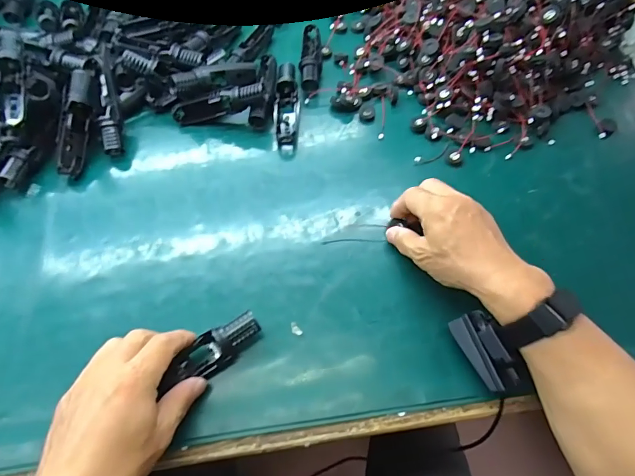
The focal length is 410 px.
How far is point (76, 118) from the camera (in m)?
0.47
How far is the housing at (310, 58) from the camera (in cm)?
56.0
